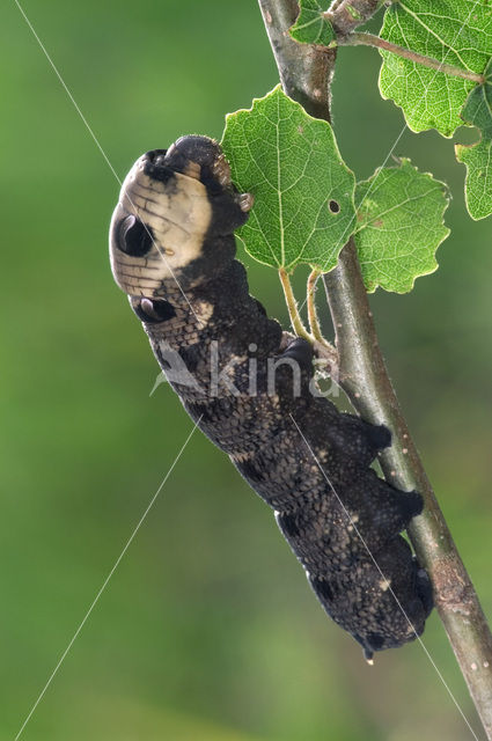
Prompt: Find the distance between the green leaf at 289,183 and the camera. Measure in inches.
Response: About 6.6 inches

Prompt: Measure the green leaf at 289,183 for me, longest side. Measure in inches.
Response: About 0.9 inches

